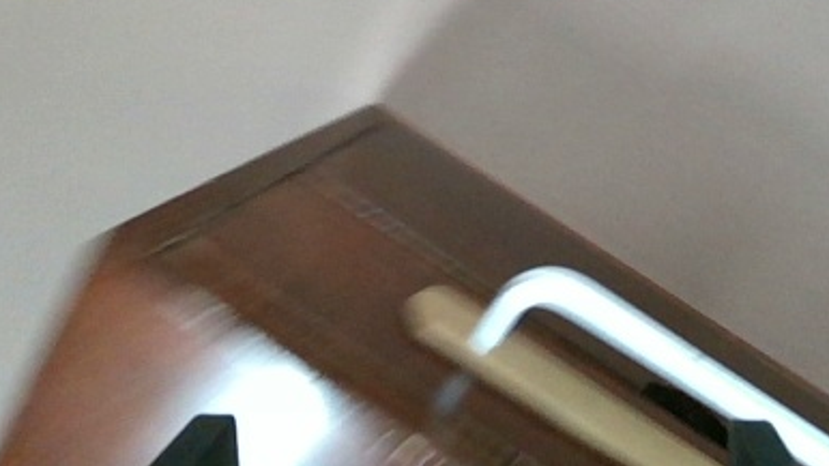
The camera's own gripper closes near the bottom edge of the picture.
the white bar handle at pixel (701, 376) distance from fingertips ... 94 millimeters
